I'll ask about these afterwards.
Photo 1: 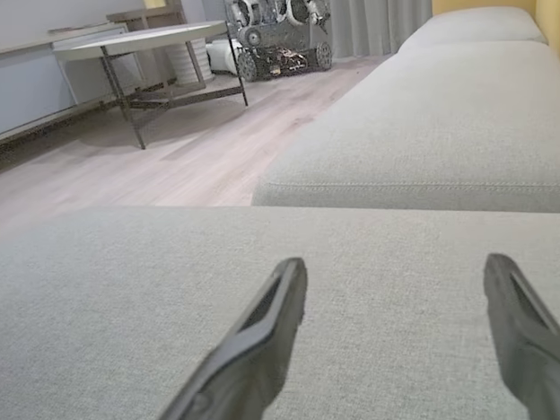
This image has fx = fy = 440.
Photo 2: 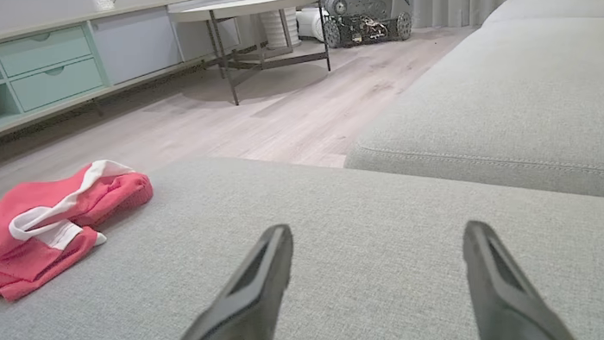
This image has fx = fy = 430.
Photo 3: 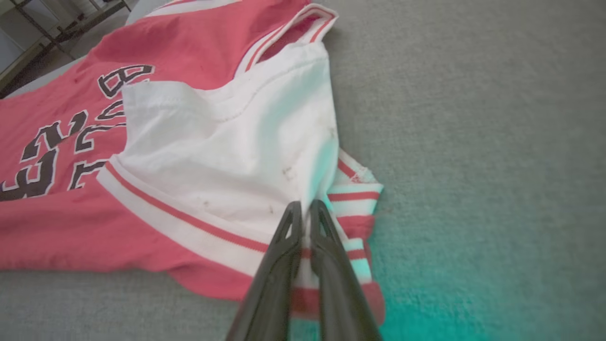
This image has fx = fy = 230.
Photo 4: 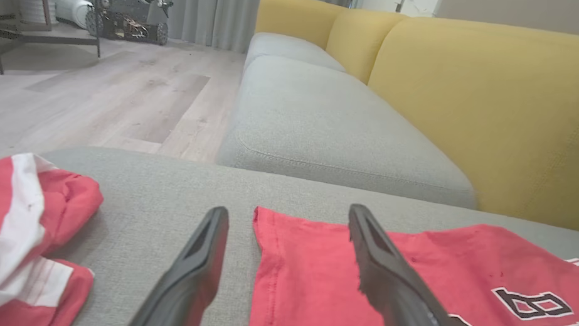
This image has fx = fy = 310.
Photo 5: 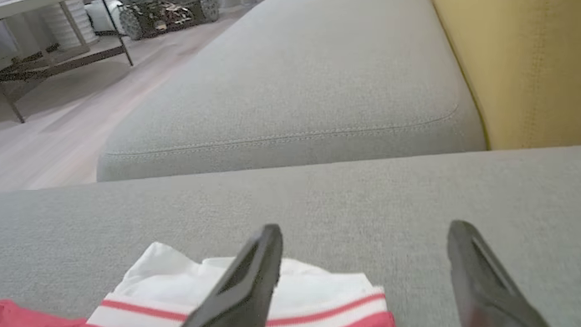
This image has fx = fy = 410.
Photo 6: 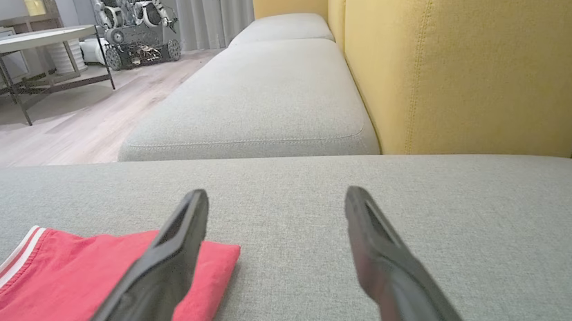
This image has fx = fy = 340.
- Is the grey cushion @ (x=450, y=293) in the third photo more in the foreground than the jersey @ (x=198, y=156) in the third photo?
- Yes.
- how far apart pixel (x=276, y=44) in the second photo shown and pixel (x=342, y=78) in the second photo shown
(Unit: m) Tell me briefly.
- Around 1.32 m, point to point.
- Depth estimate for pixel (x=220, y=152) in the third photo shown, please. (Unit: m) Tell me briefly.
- 0.12 m from the camera.
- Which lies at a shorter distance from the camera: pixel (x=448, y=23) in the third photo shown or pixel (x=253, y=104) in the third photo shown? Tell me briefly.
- I'd say pixel (x=253, y=104) in the third photo shown.
